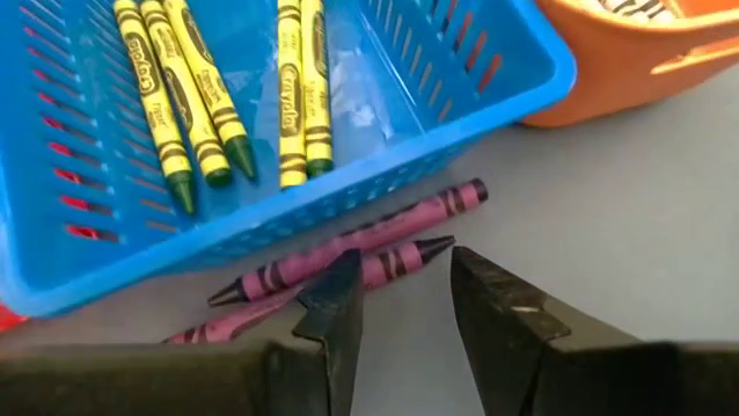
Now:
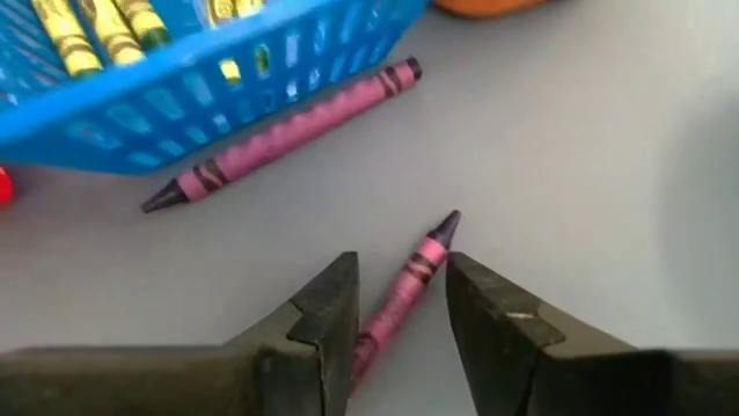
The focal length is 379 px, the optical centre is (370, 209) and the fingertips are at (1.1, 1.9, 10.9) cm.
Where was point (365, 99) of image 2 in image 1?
[426, 218]
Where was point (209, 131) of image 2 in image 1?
[272, 237]
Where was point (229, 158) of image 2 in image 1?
[291, 265]
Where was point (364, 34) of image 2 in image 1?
[421, 164]
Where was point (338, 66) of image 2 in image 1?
[397, 182]
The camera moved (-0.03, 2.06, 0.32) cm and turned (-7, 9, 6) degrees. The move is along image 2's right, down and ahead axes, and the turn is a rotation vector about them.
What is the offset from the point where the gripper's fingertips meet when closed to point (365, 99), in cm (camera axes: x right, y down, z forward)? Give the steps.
Match in image 1: (426, 218)
Lens distortion: small
Corrected for the turn = (426, 218) rotated by (7, -9, -6) degrees = (364, 169)
Shift in y = 169 - 99 = 70 px
Pixels from centre = 169 - 209 = -40 px
Depth = (focal length * move down - pixels from centre * move ahead) / shift = (379 * 2.06 - (-40) * 0.32) / 70 = (780.74 - (-12.8)) / 70 = 793.54 / 70 = 11.3 cm
Right of the camera = (x - centre x) * depth / focal length = (365 - 370) * 11.3 / 379 = -0.1 cm
Down from the camera = (y - centre y) * depth / focal length = (99 - 209) * 11.3 / 379 = -3.3 cm
Offset = (right, down, depth) - fingertips = (-0.1, -3.3, 11.3) - (1.1, 1.9, 10.9) = (-1.2, -5.2, 0.4) cm
Between the fingers? no
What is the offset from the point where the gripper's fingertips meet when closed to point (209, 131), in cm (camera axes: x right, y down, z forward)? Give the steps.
Match in image 1: (272, 237)
Lens distortion: small
Corrected for the turn = (272, 237) rotated by (7, -9, -6) degrees = (207, 205)
Shift in y = 205 - 131 = 74 px
Pixels from centre = 205 - 209 = -4 px
Depth = (focal length * move down - pixels from centre * move ahead) / shift = (379 * 2.06 - (-4) * 0.32) / 74 = (780.74 - (-1.28)) / 74 = 782.02 / 74 = 10.6 cm
Right of the camera = (x - centre x) * depth / focal length = (209 - 370) * 10.6 / 379 = -4.5 cm
Down from the camera = (y - centre y) * depth / focal length = (131 - 209) * 10.6 / 379 = -2.2 cm
Offset = (right, down, depth) - fingertips = (-4.5, -2.2, 10.6) - (1.1, 1.9, 10.9) = (-5.6, -4.1, -0.3) cm
Between the fingers? no
